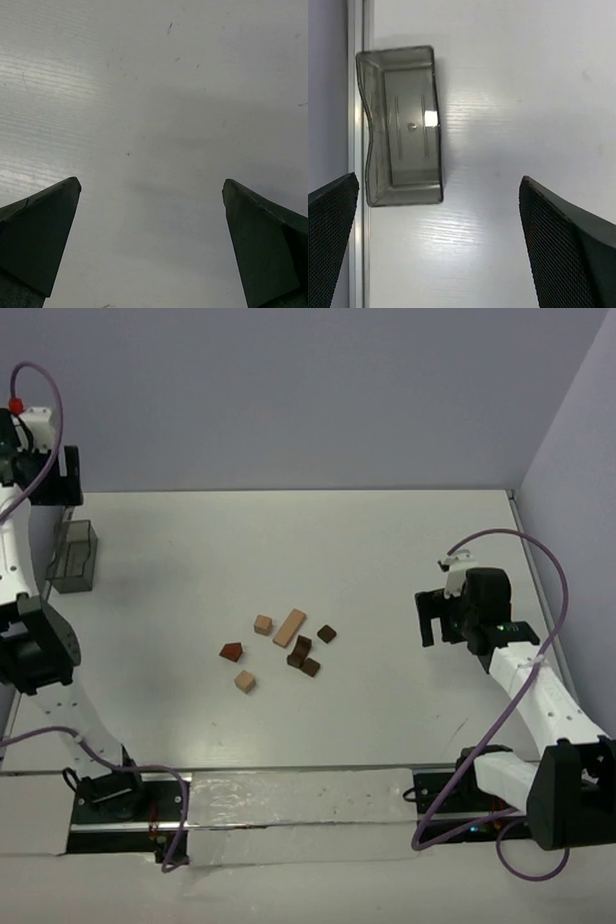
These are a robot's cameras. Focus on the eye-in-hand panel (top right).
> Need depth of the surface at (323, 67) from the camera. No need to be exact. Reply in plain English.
Estimated at 37 cm.
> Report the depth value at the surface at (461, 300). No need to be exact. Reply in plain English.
The camera is 41 cm from the surface at (461, 300).
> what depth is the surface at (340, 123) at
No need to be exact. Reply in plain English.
Roughly 42 cm.
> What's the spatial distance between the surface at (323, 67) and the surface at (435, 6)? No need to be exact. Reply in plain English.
16 cm or so.
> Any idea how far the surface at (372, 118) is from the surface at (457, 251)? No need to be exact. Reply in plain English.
Roughly 20 cm.
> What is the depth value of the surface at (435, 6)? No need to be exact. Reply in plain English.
I'd say 39 cm.
